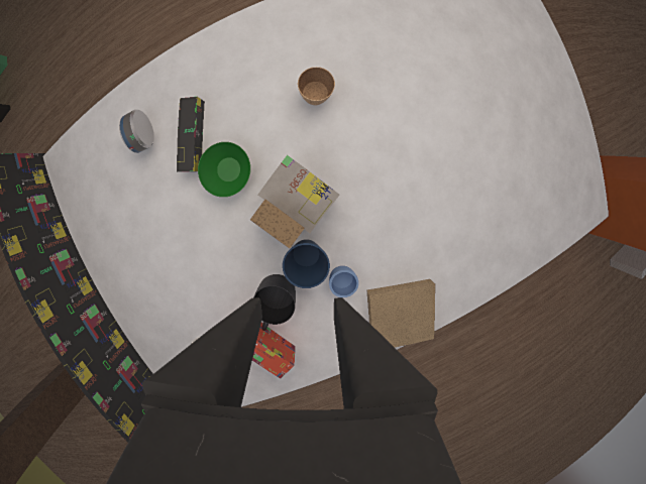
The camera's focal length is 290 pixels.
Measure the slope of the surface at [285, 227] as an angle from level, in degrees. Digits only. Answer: 11
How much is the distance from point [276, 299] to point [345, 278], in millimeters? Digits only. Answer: 151
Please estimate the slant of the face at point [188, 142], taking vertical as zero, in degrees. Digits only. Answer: 90
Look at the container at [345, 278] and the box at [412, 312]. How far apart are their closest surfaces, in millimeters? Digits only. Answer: 31
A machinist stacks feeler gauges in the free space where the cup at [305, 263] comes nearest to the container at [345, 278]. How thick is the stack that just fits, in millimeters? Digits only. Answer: 26
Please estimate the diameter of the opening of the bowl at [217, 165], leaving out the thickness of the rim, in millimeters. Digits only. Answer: 100
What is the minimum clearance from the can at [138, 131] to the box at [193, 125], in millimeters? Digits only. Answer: 66
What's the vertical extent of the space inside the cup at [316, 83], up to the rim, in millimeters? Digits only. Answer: 60
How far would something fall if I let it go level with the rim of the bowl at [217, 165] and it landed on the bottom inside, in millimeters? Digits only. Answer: 35
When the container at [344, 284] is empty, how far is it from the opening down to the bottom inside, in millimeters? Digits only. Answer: 33
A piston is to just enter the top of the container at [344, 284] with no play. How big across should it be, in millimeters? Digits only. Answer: 49
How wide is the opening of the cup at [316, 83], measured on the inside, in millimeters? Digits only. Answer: 61
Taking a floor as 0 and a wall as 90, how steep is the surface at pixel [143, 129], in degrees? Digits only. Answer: 90
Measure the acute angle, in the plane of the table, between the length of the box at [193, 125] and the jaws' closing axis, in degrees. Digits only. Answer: 88
